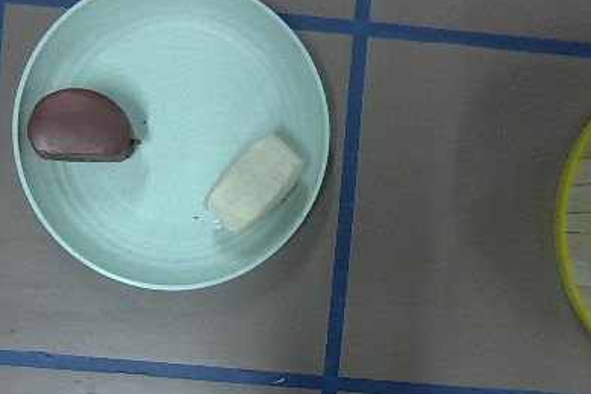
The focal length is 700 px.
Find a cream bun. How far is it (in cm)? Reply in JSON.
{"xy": [255, 182], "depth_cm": 42.4}
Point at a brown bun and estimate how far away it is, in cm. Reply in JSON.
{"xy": [84, 128], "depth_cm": 42.7}
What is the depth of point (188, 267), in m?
0.461
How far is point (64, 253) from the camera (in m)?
0.468
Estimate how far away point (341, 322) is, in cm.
47.4
